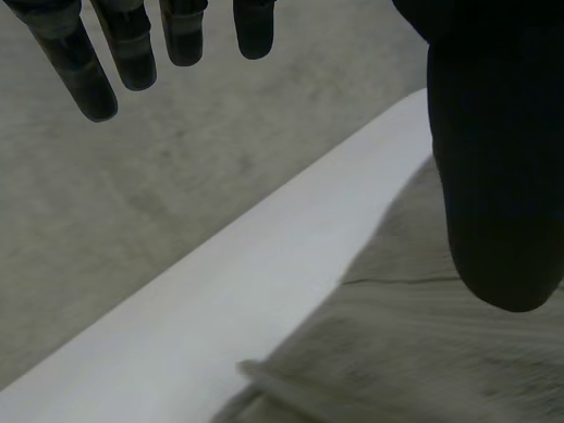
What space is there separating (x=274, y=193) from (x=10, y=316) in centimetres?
43.0

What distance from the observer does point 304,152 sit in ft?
2.495

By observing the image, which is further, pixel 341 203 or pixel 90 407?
pixel 341 203

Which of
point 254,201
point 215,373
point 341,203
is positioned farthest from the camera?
point 254,201

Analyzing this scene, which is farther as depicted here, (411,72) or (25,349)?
(411,72)

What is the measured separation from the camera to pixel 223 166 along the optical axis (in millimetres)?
690

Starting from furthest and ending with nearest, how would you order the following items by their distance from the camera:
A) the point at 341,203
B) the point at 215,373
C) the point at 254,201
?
the point at 254,201 > the point at 341,203 > the point at 215,373

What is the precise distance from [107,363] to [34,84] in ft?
1.231

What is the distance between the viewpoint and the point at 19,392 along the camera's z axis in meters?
0.514

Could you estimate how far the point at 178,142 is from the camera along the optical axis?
652mm

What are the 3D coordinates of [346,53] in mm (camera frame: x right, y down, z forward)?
(118, -290, 794)

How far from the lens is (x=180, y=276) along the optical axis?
0.592 meters

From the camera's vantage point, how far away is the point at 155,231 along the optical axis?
2.106ft

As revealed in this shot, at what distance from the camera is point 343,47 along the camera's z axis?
31.06 inches

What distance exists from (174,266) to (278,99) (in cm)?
32.8

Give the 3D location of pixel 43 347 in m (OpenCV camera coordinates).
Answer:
(-0.331, 0.188, 0.574)

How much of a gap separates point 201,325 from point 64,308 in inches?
10.41

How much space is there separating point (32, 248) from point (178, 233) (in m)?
0.201

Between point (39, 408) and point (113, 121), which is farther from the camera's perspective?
point (113, 121)

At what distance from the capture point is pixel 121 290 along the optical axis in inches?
24.42

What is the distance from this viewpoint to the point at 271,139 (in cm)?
72.9

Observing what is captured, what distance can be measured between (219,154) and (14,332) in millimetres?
385

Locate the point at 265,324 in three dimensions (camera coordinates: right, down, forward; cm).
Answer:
(-1.6, 10.5, 39.4)
